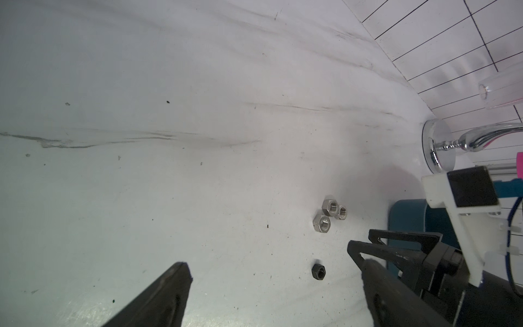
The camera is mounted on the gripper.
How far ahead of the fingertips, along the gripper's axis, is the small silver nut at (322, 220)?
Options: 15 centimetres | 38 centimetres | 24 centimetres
15 centimetres

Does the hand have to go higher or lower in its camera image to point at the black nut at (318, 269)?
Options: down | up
down

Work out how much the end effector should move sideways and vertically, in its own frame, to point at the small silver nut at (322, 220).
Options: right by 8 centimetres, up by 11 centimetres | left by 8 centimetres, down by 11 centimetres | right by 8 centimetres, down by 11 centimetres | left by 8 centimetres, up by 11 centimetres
right by 8 centimetres, down by 11 centimetres

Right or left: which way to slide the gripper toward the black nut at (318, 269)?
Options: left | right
right

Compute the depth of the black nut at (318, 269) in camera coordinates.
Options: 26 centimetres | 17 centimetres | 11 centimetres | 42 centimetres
26 centimetres

